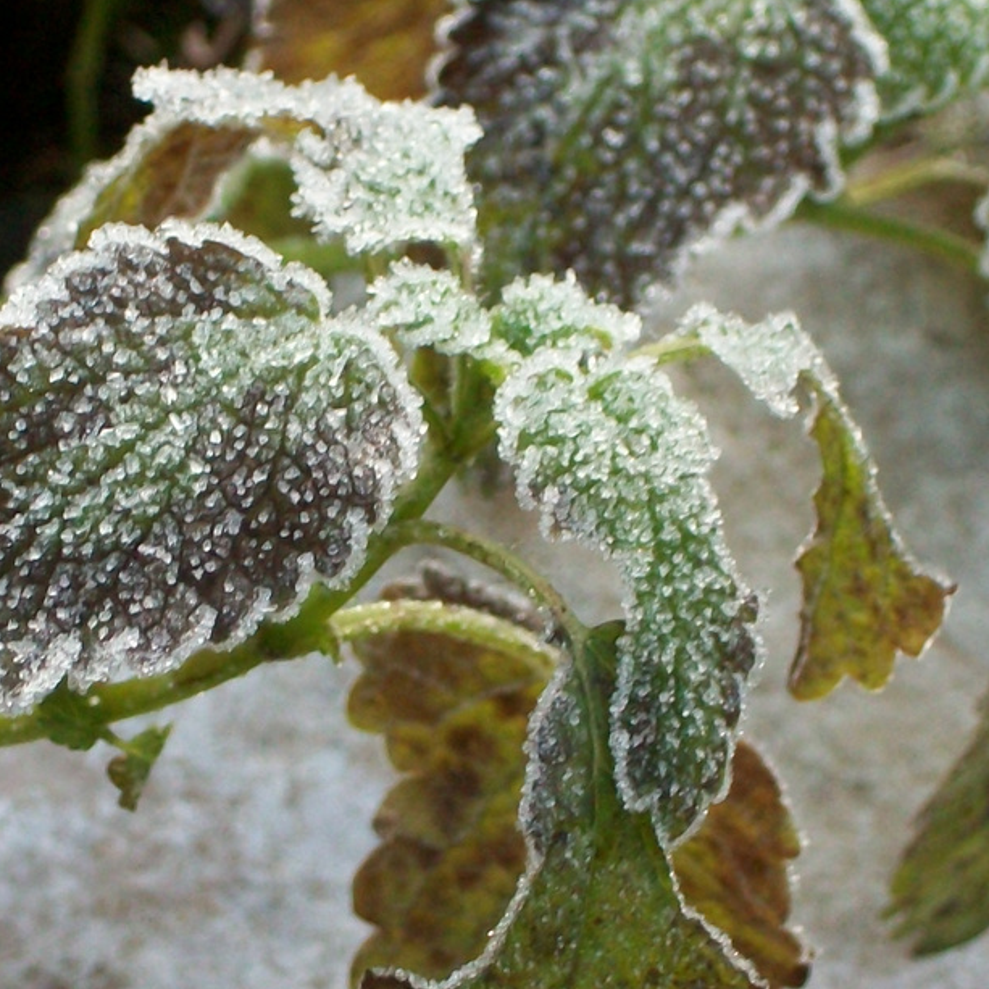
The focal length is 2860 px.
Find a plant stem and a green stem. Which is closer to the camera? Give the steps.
Plant stem: pixel (891, 231), depth ≈ 22.7 cm
Green stem: pixel (87, 66), depth ≈ 26.9 cm
Comparison: 22.7 < 26.9
Closer to the camera: plant stem
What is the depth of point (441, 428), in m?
0.171
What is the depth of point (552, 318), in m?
0.167
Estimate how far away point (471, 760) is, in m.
0.186
